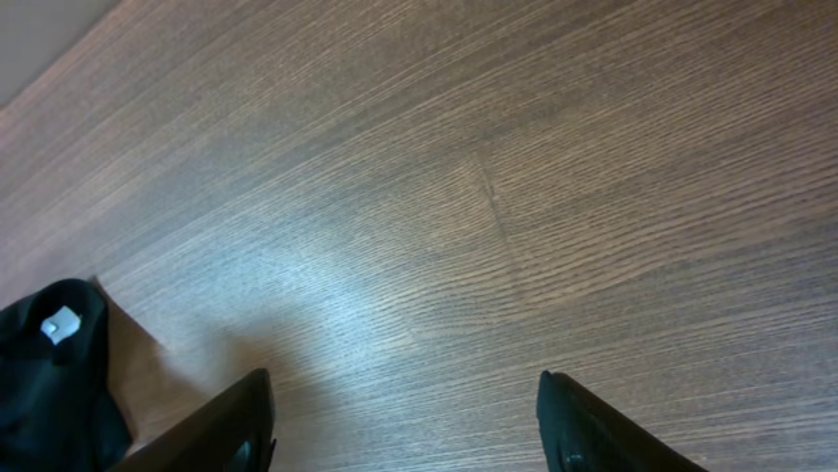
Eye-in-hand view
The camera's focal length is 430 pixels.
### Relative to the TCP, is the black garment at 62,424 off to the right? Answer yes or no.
No.

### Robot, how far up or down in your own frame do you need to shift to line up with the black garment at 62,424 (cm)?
24.0 centimeters down.

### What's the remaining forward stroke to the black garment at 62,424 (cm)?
19.9 centimeters.

